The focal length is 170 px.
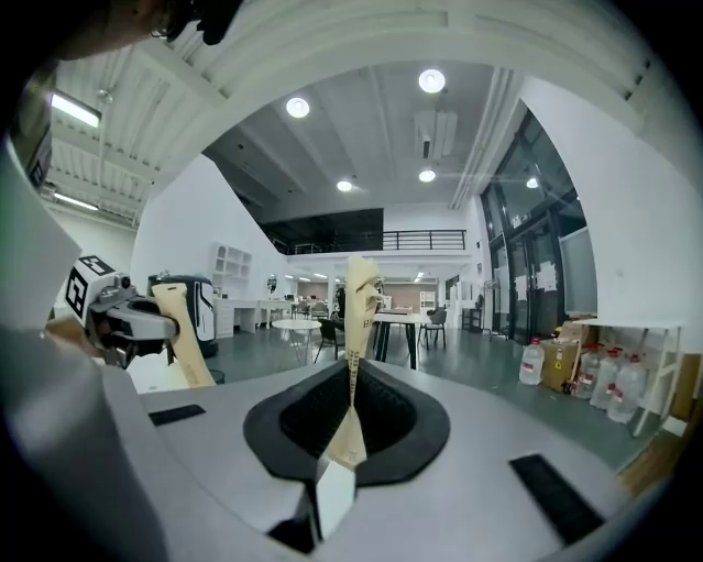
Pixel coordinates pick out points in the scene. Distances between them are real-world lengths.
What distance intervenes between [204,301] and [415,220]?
23.003 feet

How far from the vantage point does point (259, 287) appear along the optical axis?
170.15 inches

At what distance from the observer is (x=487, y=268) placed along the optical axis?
166.69 inches

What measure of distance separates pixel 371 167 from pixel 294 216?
434.6cm

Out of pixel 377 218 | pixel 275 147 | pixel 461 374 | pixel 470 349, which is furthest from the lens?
pixel 377 218

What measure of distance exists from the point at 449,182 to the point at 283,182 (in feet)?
23.385

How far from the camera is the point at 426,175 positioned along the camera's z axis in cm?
456.8

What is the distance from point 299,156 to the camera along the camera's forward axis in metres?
5.383

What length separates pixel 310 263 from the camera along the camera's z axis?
7.246 m

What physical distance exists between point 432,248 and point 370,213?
3.205 metres

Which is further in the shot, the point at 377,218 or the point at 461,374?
the point at 377,218

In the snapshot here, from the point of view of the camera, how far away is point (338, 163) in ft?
18.738

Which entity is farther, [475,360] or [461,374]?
[475,360]

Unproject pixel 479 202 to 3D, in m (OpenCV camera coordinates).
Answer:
(4.329, -2.646, 4.441)

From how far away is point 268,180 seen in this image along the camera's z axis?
6425 mm

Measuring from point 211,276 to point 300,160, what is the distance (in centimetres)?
550.9

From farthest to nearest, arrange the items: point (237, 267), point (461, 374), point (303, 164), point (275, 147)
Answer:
point (303, 164)
point (275, 147)
point (237, 267)
point (461, 374)

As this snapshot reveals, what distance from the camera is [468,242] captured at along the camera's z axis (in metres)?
5.413

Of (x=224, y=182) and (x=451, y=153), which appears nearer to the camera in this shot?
(x=224, y=182)

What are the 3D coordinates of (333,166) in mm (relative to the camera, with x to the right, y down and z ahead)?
(-736, -4633, 5890)

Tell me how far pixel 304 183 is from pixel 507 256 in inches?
324.60

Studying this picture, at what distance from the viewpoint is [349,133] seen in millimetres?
4298

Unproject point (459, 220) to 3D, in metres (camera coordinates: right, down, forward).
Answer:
(4.352, -2.438, 5.736)
